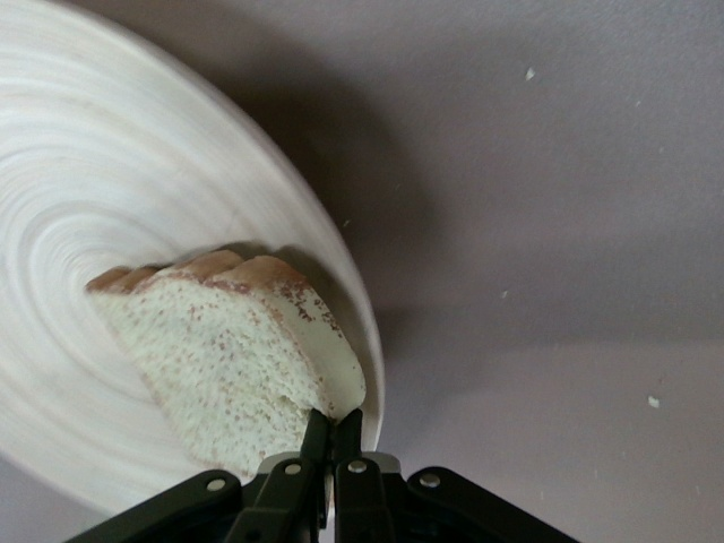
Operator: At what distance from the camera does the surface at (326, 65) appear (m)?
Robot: The depth is 0.163 m.
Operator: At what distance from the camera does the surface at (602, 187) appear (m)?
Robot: The depth is 0.158 m.
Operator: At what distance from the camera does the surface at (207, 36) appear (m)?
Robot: The depth is 0.169 m.
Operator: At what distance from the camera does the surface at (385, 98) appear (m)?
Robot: The depth is 0.163 m.
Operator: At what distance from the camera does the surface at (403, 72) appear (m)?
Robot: The depth is 0.157 m.
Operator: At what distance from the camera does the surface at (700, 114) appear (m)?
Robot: The depth is 0.140 m.
